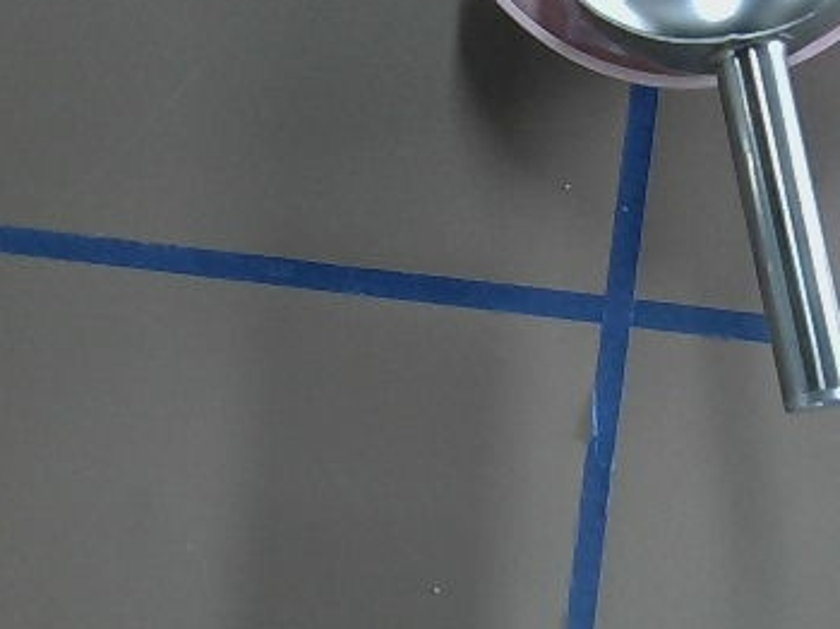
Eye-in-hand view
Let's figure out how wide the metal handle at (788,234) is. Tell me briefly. 17 millimetres wide.
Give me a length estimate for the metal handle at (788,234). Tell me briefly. I'd say 93 millimetres.
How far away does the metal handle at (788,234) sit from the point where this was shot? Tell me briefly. 274 millimetres or so.
